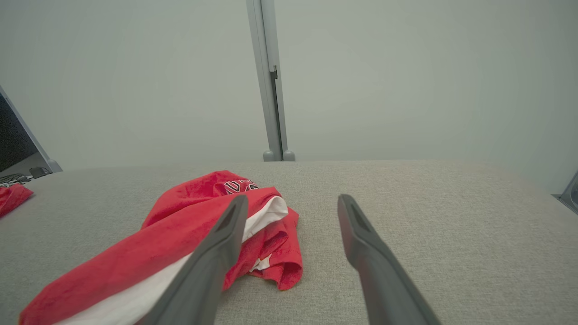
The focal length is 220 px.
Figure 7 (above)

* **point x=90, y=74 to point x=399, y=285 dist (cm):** 99.2
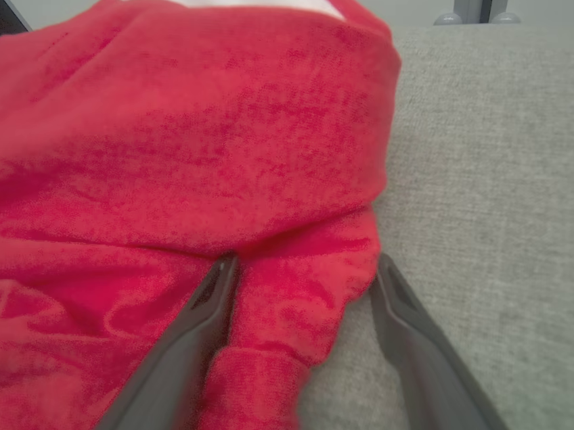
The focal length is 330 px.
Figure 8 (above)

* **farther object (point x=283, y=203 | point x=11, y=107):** point x=11, y=107
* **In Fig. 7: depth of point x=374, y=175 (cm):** 36.8
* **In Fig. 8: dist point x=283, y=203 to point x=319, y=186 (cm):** 1.1
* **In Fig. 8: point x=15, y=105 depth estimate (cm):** 11.3
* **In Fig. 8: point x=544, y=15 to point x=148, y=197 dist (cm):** 54.2
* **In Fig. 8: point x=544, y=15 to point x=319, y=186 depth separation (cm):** 32.2
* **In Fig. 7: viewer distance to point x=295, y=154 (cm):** 77.2
